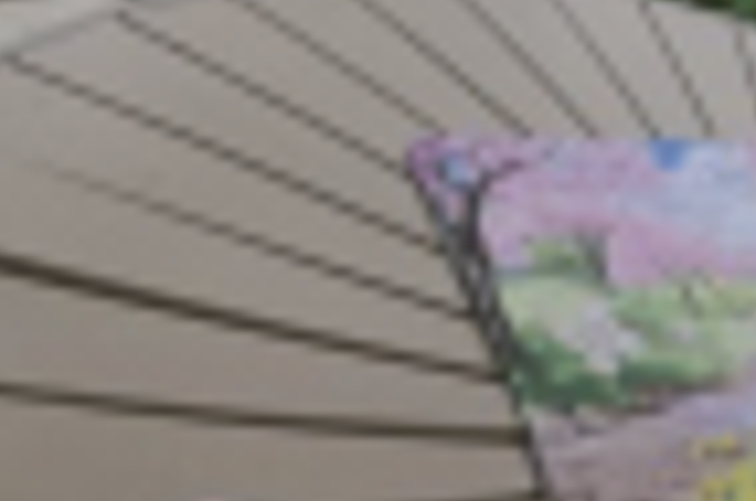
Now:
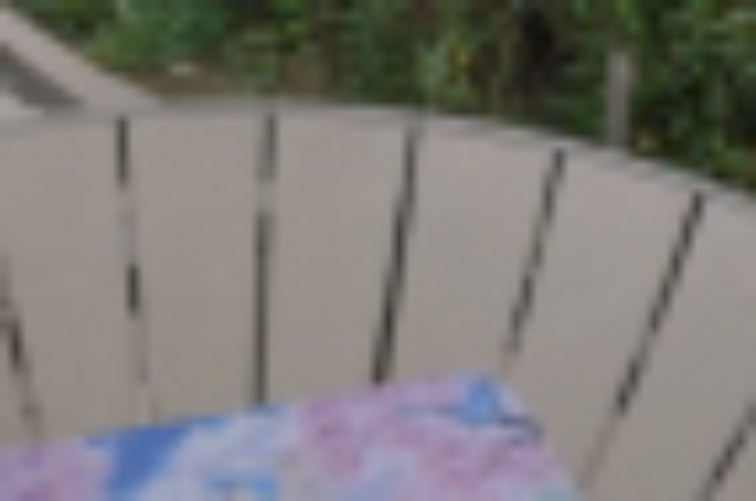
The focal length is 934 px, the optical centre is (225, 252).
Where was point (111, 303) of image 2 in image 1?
[599, 81]
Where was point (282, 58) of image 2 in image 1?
hidden
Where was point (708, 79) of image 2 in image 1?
out of view
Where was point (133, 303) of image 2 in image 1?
[612, 83]
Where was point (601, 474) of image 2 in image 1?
out of view
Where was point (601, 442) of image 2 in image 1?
out of view
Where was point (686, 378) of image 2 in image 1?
out of view
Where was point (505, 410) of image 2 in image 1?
out of view
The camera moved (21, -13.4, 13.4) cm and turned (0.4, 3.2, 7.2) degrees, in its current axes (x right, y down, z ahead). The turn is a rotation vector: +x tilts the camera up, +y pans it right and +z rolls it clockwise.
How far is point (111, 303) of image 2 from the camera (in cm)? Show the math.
Match in image 1: (599, 81)
Lens distortion: too large to triangulate
Depth by eye ≈ 35.9 cm
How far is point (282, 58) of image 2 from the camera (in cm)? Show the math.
Match in image 1: hidden, so can't triangulate
Depth by eye ≈ 204.2 cm
